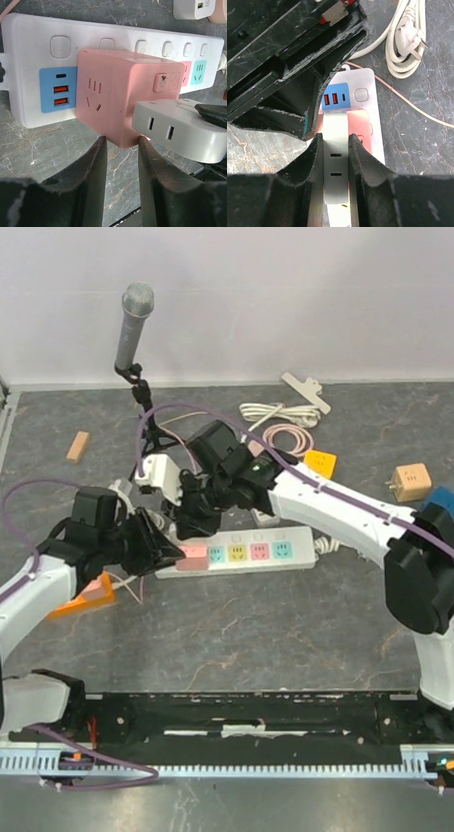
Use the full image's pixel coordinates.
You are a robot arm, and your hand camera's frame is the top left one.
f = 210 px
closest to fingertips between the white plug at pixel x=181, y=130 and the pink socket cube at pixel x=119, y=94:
The pink socket cube.
